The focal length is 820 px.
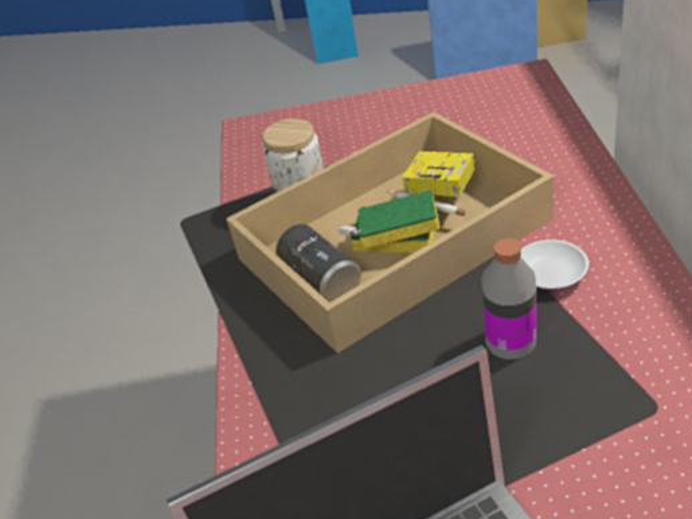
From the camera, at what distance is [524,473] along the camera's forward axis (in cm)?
86.0

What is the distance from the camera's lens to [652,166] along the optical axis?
1.505m

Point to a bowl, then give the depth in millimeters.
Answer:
(555, 262), 1097 millimeters

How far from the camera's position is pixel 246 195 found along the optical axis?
1342mm

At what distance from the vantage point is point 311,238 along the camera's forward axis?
1115 millimetres

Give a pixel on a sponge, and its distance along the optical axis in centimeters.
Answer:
[398,219], 112.1 centimeters

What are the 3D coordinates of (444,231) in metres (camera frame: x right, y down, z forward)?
(0.142, -0.040, 1.186)

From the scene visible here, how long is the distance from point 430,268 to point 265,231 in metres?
0.274

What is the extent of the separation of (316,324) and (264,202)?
0.226m

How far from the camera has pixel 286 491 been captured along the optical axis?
28.12 inches

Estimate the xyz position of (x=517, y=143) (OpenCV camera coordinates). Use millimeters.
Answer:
(280, -189, 1337)

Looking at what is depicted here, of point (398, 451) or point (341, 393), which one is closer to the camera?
point (398, 451)

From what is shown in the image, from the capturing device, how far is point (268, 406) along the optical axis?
0.989 meters

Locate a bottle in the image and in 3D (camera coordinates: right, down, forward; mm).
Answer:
(509, 301), at (185, 48, 925)

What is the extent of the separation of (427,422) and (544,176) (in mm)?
502

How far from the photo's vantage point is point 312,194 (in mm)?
1229

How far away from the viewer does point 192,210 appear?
110.54 inches

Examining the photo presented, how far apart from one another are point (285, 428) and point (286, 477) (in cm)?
25.4

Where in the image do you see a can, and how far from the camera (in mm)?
(317, 261), 1079 mm
